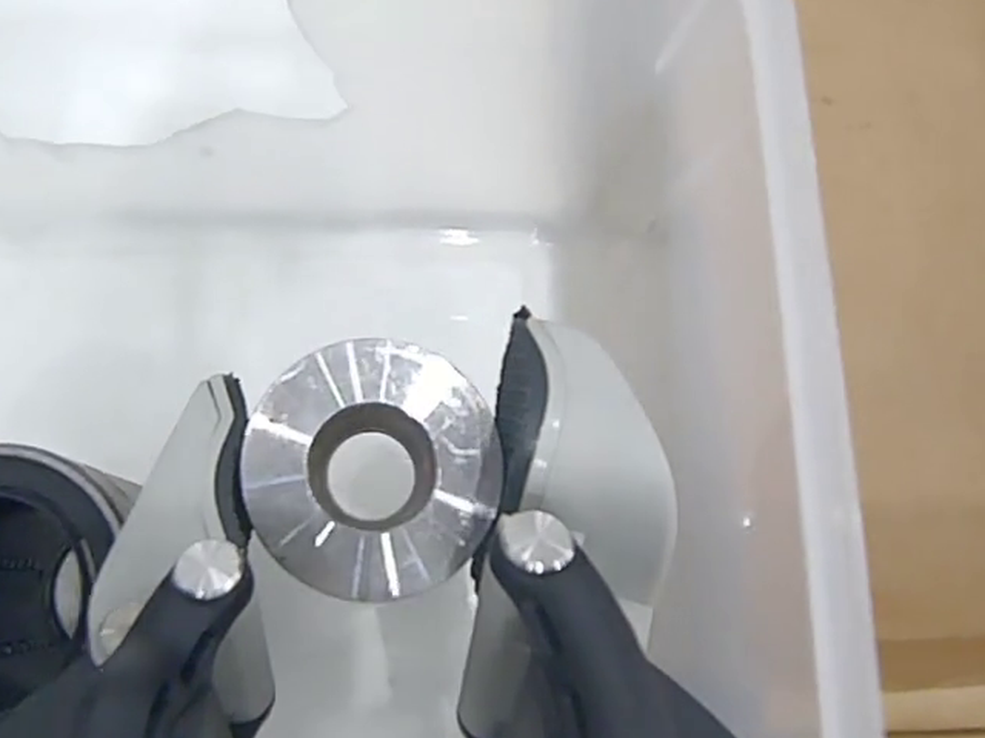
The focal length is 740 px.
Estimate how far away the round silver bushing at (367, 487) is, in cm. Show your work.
Real size ≈ 4.0 cm
Endpoints: (349, 600), (392, 339)
Size in pixels = √((392 - 349)² + (600 - 339)²) = 265 px
Depth = focal length × real size / size in pixels = 740 × 4.0 / 265 = 11.2 cm
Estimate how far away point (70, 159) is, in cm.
18.1
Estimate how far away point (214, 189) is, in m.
0.195
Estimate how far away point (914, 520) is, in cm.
18.8
